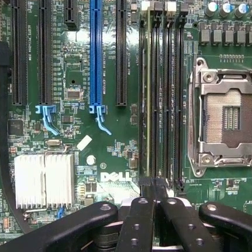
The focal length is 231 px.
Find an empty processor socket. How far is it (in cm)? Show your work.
Location: (233, 115)
Edges: (229, 70), (230, 166)
Size in the image = √((230 − 229)² + (166 − 70)²) = 96 px
Physical size ≈ 8.3 cm
Distance from the camera = focal length × physical size ÷ size in the image = 231 × 8.3 ÷ 96 = 20.0 cm
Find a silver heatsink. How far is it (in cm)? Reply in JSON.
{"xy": [44, 180], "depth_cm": 18.3}
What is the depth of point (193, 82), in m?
0.180
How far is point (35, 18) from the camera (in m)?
0.186
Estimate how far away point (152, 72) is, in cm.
19.3
